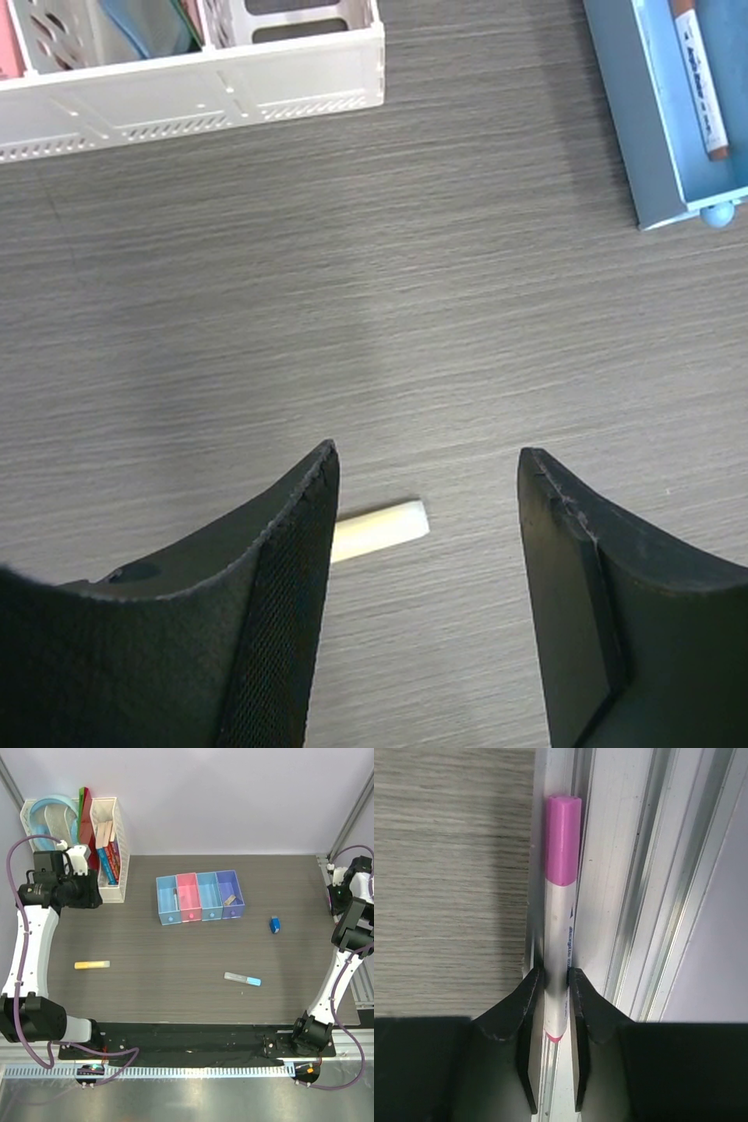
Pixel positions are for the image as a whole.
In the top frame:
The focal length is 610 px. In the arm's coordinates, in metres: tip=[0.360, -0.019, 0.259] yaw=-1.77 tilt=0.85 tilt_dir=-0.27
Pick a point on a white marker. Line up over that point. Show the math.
White marker: pixel (696, 78)
Where the gripper would land: (405, 392)
Gap right in the image ~ 0.184 m
Gap up in the image ~ 0.200 m
Image right, in the arm's axes = (cos(yaw), sin(yaw)) = (cos(-1.77), sin(-1.77)) = (-0.198, -0.980)
Image up, in the arm's axes = (-sin(yaw), cos(yaw)) = (0.980, -0.198)
Move = gap right * image right + gap up * image up = 0.184 * (-0.198, -0.980) + 0.200 * (0.980, -0.198) = (0.160, -0.220) m
Goal = tip + move = (0.360, -0.019) + (0.160, -0.220) = (0.520, -0.239) m
Length of the move = sqrt(0.160**2 + (-0.220)**2) = 0.272 m
Lined up before the move (within 0.02 m)? 0.272 >= 0.02, so no
